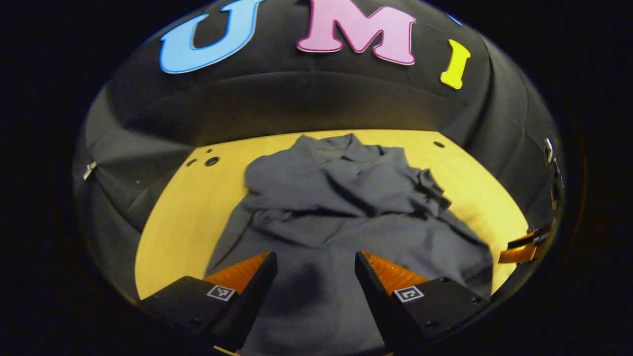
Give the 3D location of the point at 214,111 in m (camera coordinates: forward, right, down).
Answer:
(0.410, -0.323, -0.243)

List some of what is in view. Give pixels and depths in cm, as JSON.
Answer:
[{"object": "grey collared shirt", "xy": [343, 214], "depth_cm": 26.9}, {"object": "wooden table", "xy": [195, 209], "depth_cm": 29.6}]

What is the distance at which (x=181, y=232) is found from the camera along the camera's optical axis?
0.794ft

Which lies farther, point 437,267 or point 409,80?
point 409,80

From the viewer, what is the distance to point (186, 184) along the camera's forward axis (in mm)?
370

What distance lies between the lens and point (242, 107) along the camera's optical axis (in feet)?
1.40

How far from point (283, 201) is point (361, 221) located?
132mm

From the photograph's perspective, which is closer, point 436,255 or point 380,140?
point 436,255

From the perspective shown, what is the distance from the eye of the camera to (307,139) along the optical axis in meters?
0.48

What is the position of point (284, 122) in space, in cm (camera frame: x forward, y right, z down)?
(51.4, -10.8, -21.3)

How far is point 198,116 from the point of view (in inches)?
15.93

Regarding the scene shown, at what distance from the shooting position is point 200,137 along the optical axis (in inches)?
19.14

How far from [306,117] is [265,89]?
0.566 ft

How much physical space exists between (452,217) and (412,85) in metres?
0.48

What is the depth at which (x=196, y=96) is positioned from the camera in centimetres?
33.6

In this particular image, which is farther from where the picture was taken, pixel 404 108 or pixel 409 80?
pixel 404 108

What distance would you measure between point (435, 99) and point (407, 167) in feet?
1.42

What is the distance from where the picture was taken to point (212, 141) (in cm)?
52.6
